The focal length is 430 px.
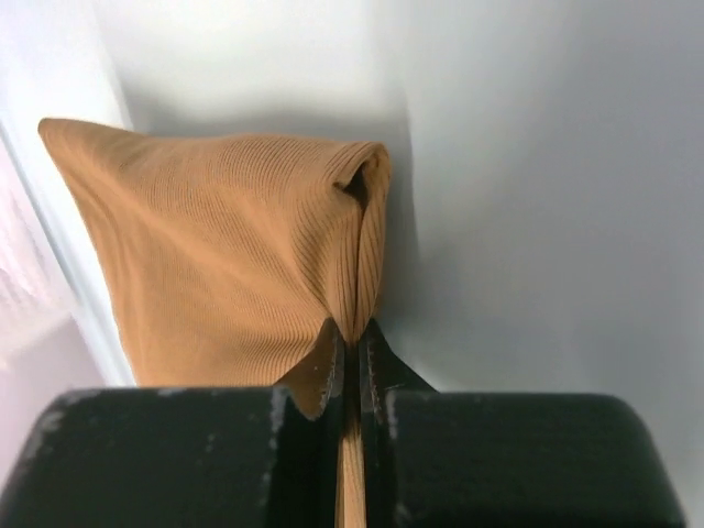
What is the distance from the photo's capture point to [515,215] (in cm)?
11.0

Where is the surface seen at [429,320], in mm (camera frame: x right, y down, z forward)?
(24, 16, 145)

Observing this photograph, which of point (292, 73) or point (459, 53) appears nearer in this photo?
point (459, 53)

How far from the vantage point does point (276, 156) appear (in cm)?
13.6

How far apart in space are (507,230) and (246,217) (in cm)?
8.6

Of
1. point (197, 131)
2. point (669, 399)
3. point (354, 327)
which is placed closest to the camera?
point (669, 399)

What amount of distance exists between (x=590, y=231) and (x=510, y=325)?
0.036m

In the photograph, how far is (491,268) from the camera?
0.399 ft

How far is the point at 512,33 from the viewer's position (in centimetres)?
9.4

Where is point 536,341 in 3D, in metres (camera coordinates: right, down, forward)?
(0.050, 0.019, 0.121)

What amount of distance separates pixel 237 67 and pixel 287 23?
0.034 m

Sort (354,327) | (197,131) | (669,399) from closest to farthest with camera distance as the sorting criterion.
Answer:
(669,399), (354,327), (197,131)

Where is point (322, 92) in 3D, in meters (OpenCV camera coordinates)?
(-0.011, -0.058, 0.138)

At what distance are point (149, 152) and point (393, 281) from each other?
12.2 centimetres

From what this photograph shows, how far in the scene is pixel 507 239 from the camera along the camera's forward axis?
0.375ft

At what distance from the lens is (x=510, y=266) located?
0.383 ft

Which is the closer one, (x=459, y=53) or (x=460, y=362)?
(x=459, y=53)

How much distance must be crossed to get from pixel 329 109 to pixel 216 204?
2.13 inches

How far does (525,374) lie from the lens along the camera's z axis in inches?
5.01

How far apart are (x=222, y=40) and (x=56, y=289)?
548 millimetres

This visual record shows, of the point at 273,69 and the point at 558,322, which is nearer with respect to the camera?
the point at 558,322

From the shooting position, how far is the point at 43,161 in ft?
1.360

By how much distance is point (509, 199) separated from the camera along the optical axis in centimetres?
11.0
